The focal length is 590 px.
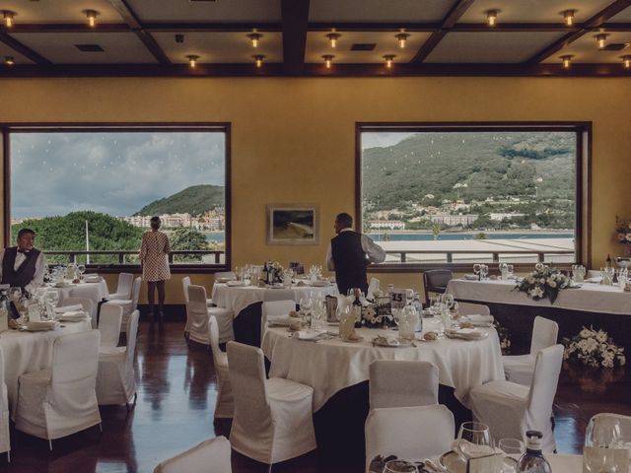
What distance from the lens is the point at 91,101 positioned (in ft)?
33.3

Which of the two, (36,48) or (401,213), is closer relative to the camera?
(36,48)

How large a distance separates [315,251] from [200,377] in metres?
4.35

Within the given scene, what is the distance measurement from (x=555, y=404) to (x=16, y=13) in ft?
25.4

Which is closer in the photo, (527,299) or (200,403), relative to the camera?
(200,403)

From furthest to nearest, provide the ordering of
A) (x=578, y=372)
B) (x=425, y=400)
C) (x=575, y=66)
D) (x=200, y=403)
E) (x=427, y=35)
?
(x=575, y=66), (x=427, y=35), (x=578, y=372), (x=200, y=403), (x=425, y=400)

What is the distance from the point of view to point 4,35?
824cm

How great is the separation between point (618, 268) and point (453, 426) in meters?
8.76

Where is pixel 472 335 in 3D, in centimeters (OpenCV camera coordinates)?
(117, 74, 437)

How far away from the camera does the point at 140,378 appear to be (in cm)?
631

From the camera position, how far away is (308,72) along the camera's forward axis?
10031 millimetres

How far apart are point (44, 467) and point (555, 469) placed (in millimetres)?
3439

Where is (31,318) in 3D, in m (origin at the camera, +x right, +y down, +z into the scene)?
(-2.44, 0.71, 5.04)

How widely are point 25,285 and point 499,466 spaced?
21.1 ft

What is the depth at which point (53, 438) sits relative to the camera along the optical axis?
4328mm

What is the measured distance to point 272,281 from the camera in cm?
786

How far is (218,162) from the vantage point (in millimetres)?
11078

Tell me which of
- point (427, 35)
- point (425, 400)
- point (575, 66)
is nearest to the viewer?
point (425, 400)

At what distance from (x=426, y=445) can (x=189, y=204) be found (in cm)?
955

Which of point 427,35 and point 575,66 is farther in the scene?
point 575,66

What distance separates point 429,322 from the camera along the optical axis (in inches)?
196

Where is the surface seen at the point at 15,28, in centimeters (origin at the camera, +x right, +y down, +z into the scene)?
(-406, -282, 796)

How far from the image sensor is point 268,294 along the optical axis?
7.43 m
